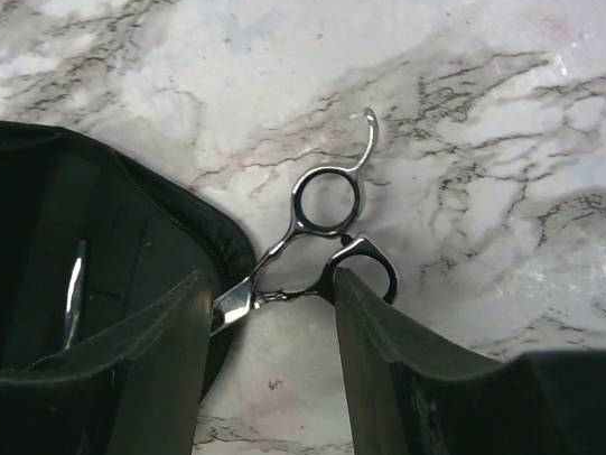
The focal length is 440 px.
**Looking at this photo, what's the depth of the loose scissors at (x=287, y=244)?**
~0.174 m

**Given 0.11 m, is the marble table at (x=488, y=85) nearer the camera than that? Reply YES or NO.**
NO

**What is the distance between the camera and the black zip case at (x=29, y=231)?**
~0.199 m

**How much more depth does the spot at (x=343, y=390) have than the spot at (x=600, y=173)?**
~0.037 m

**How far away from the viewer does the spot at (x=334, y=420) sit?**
~0.179 m

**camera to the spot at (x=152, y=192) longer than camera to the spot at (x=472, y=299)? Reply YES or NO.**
YES

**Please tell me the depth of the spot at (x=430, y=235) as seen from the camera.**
~0.157 m

